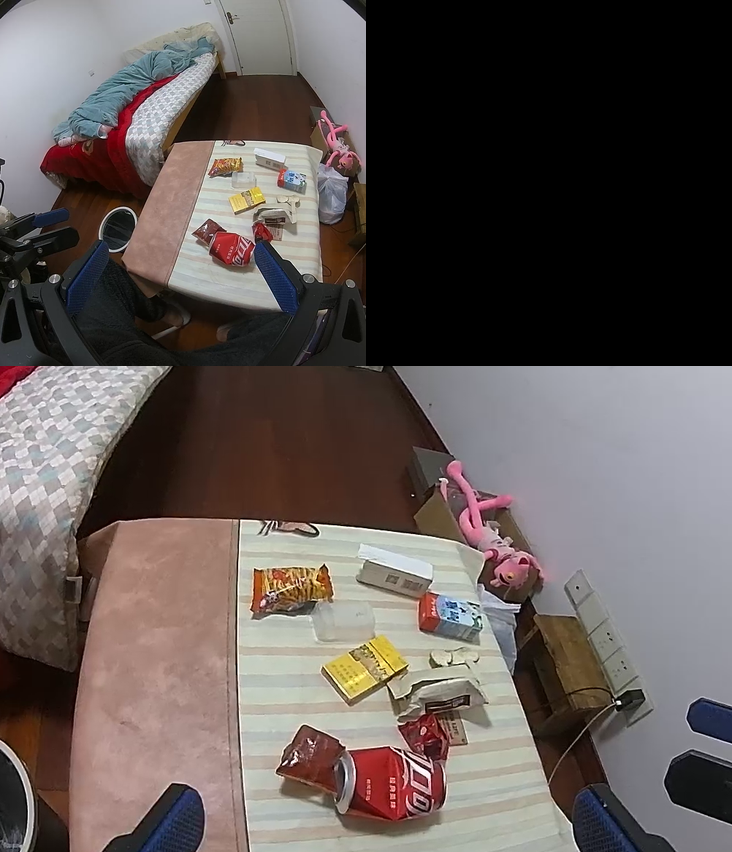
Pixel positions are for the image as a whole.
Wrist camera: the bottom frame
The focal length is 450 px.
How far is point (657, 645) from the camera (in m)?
0.911
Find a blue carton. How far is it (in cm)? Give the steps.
Pixel: (451, 615)
Edge pixels: (418, 609), (481, 627)
Apparent size = sqrt((481 - 418)^2 + (627 - 609)^2) = 66 px
True size ≈ 9.5 cm
Depth = focal length * true size / apparent size = 450 * 9.5 / 66 = 64.8 cm
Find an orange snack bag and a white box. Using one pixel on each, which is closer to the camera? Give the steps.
Orange snack bag: pixel (291, 590), depth ≈ 55.5 cm
White box: pixel (395, 569), depth ≈ 61.8 cm
Comparison: 55.5 < 61.8
Closer: orange snack bag
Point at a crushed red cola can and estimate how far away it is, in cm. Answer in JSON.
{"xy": [390, 793], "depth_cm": 42.8}
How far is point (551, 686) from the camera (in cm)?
110.8
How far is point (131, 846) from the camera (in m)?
0.077
